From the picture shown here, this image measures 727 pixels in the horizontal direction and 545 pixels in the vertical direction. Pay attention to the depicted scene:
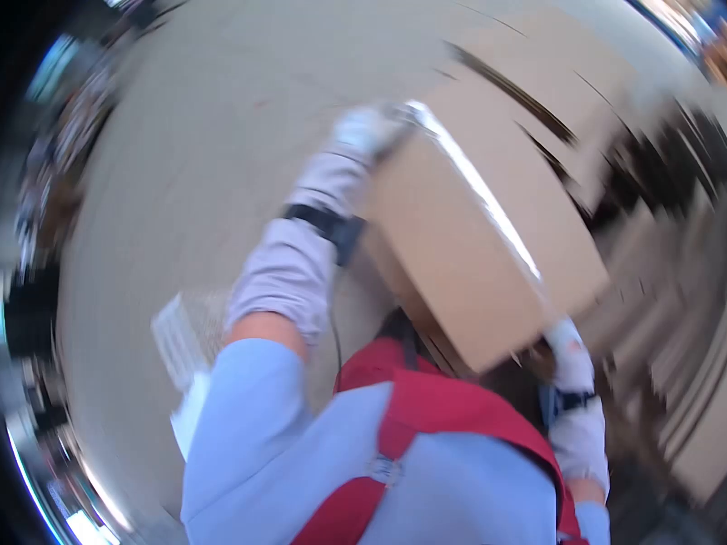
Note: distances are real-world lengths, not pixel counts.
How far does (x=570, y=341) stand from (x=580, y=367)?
0.048 m

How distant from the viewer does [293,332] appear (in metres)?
0.258

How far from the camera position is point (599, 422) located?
0.832 feet

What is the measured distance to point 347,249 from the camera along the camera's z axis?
364mm

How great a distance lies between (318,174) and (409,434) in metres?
0.294

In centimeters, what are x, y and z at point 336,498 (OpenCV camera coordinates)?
(-2.3, 13.5, 12.7)

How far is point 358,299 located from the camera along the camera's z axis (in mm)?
1189

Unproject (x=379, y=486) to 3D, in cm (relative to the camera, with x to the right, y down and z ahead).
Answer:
(0.5, 13.7, 14.1)

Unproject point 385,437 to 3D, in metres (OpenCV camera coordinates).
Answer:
(0.013, 0.124, 0.183)

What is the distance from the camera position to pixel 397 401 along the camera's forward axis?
227 millimetres

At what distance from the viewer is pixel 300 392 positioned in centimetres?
20.0

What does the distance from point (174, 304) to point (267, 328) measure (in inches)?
40.64

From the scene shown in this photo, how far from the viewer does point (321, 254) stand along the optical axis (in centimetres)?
31.7

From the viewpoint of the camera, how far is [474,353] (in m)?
0.367

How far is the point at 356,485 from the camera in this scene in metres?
0.140
